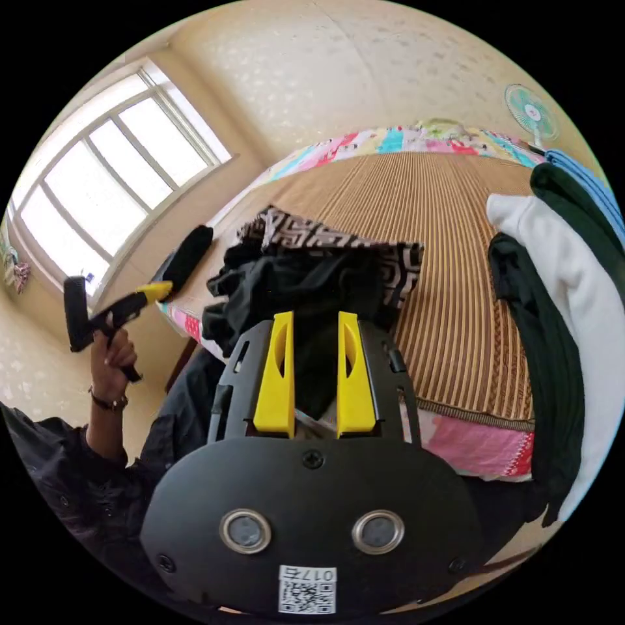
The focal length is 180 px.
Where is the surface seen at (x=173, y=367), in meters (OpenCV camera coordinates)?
(-1.267, 0.444, 1.352)

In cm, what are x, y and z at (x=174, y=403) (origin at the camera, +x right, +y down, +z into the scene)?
(-34.7, 21.4, 35.2)

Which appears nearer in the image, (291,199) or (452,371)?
(452,371)

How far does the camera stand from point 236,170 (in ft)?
4.31

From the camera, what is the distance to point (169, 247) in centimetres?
110.8

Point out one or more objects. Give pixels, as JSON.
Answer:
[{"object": "long sleeve", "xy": [305, 279]}]

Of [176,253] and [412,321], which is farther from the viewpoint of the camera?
[176,253]

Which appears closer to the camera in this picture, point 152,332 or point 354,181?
point 354,181

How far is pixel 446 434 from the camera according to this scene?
0.12 meters

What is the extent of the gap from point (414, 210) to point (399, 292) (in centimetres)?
24.0

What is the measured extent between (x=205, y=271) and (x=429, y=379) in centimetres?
64.9

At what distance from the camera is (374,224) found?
1.037 ft

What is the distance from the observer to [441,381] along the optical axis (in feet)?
0.49

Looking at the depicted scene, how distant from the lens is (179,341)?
1.38 meters

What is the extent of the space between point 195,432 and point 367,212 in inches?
23.95

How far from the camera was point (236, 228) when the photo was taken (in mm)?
648

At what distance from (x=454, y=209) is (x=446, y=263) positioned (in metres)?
0.16

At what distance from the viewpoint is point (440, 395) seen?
143 mm
